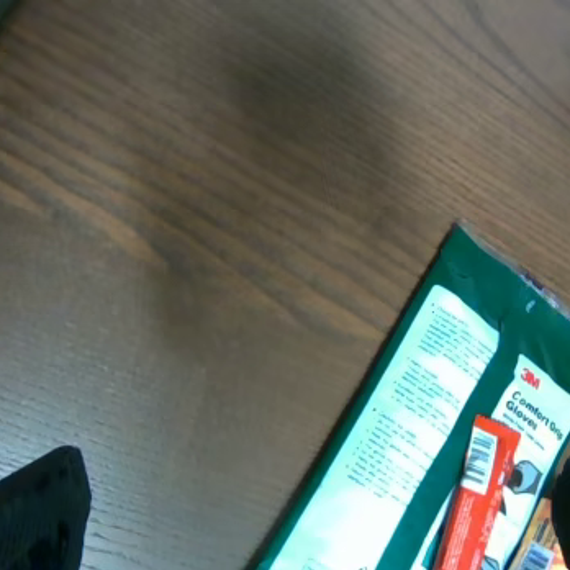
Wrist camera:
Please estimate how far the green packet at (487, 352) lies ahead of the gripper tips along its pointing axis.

In the pointing direction, the distance still to close between the jaws and the green packet at (487, 352) is 19.4cm.

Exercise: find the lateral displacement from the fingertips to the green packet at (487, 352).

Relative to the jaws, the side-to-side position of the green packet at (487, 352) is 9.5cm right.

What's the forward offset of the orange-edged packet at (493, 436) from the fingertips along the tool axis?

The orange-edged packet at (493, 436) lies ahead of the gripper tips, along the gripper axis, by 16.6cm.

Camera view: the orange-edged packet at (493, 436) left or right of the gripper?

With the gripper as reference, the orange-edged packet at (493, 436) sits to the right.

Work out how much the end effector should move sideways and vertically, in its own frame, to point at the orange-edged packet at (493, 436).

The sideways and vertical offset from the gripper's axis to the orange-edged packet at (493, 436) is 9.7cm right and 13.3cm down.

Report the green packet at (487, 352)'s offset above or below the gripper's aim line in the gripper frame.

The gripper's vertical error to the green packet at (487, 352), expressed in its own frame, is 9.4cm down.

